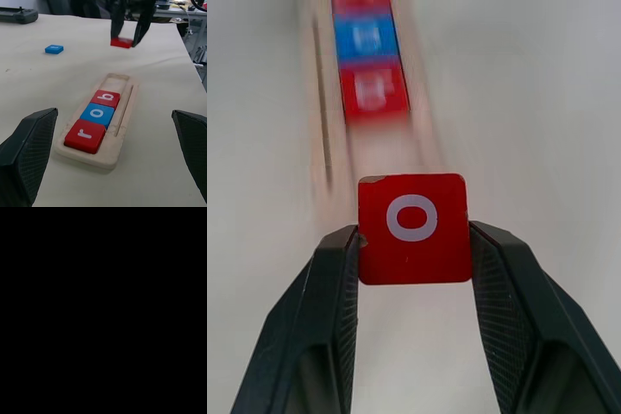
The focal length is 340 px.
The depth at the surface at (552, 377) is 6 cm.
The depth at the tile at (412, 226) is 10 cm.
The depth at the surface at (548, 304) is 6 cm.
The depth at the surface at (528, 327) is 6 cm.
The depth at the surface at (360, 218) is 10 cm.
The depth at the surface at (402, 230) is 10 cm.
